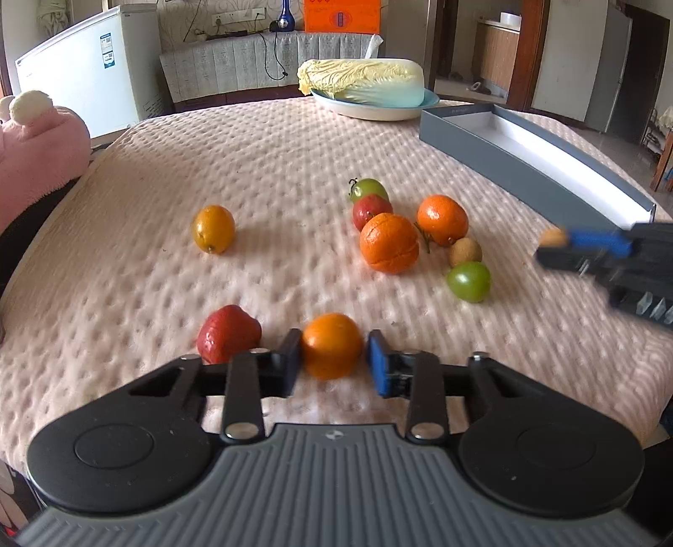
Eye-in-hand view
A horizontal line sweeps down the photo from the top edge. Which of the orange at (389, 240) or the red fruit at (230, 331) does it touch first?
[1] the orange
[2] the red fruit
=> 1
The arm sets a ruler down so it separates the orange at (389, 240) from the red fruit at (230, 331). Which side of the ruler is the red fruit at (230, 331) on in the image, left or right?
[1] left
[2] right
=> 1
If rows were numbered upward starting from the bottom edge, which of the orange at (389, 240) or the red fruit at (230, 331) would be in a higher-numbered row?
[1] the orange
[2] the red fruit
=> 1
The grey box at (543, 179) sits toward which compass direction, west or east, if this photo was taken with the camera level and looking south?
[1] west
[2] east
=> 1
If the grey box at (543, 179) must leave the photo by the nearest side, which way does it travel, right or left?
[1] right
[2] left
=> 1
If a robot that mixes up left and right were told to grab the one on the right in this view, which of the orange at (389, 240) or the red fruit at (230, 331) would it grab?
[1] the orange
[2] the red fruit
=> 2
